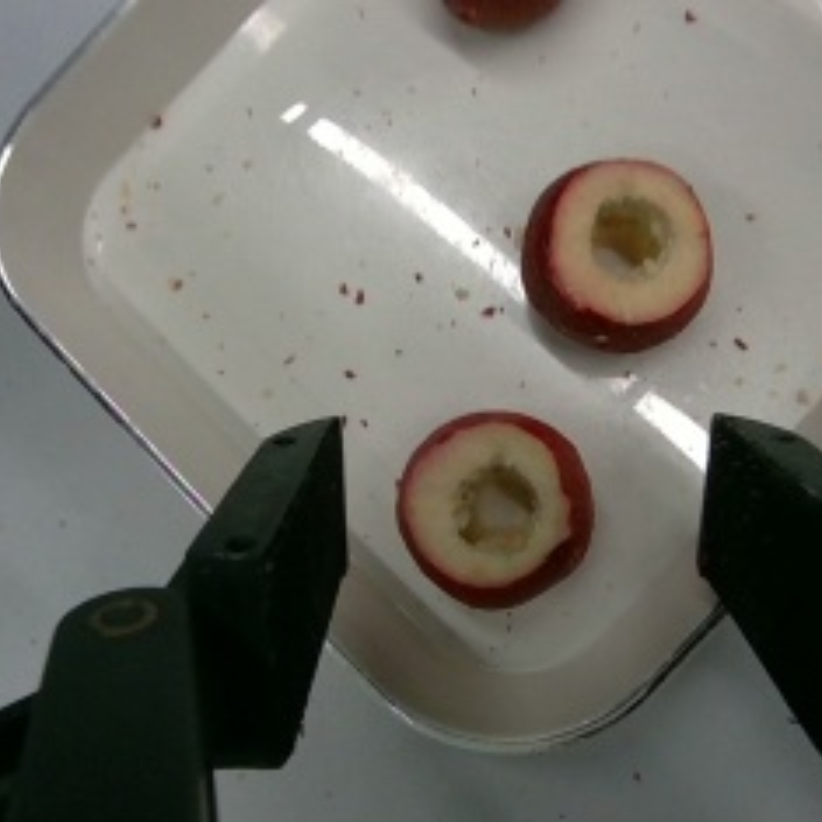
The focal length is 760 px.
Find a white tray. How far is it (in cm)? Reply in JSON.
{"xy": [278, 162], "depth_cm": 15.0}
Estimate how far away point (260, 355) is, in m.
0.14
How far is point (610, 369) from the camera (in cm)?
13.4
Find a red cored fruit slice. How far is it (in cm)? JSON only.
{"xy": [494, 508], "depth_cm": 11.7}
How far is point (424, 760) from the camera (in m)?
0.13
